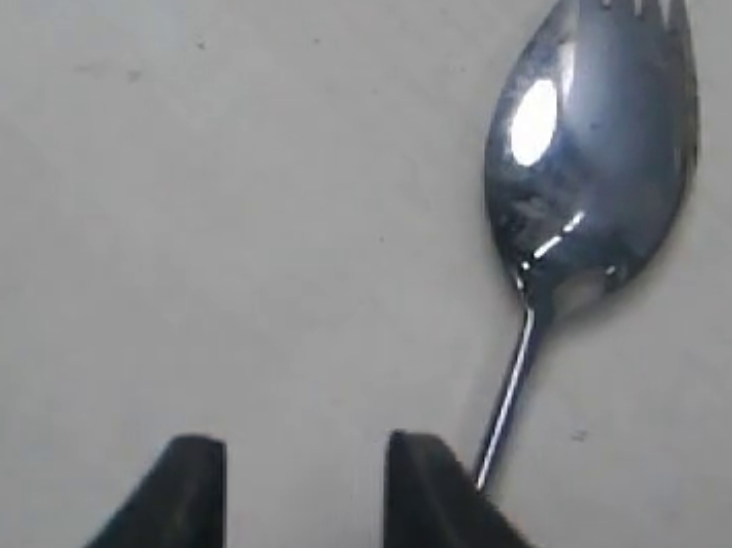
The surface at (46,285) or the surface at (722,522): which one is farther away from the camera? The surface at (722,522).
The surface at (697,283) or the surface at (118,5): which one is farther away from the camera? The surface at (697,283).
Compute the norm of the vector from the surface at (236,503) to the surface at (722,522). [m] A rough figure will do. roughly 0.09 meters
